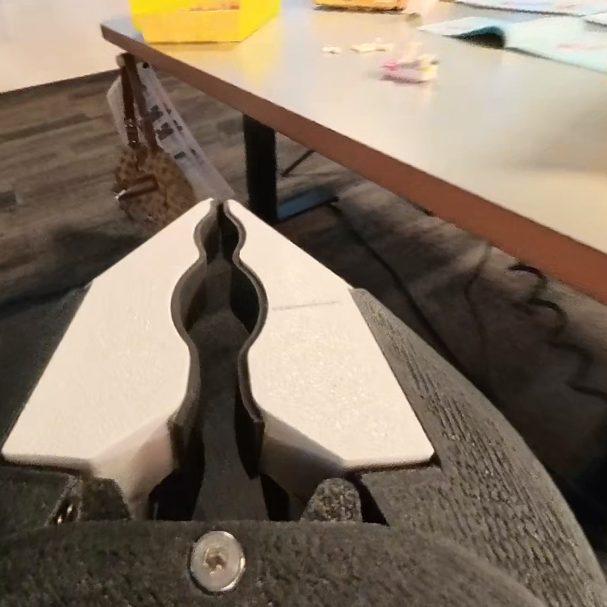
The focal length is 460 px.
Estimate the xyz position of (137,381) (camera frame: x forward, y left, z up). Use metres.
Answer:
(0.074, 0.028, -0.012)

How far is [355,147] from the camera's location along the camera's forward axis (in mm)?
419

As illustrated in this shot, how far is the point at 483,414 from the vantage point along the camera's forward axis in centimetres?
8.0

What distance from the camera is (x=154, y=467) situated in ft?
0.236

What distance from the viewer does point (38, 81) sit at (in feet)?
8.552

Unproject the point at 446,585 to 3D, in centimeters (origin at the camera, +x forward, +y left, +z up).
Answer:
(5.6, -1.4, -2.9)

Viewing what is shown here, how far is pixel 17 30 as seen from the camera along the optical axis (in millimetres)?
2375

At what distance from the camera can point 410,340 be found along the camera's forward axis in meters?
0.091

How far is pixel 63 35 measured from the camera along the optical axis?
254.7 centimetres

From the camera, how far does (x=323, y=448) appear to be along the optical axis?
2.77 inches

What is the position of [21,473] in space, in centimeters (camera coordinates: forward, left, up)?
(6.1, 4.0, -2.3)

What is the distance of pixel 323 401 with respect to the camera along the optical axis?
0.252 feet

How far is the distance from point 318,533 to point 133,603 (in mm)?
21
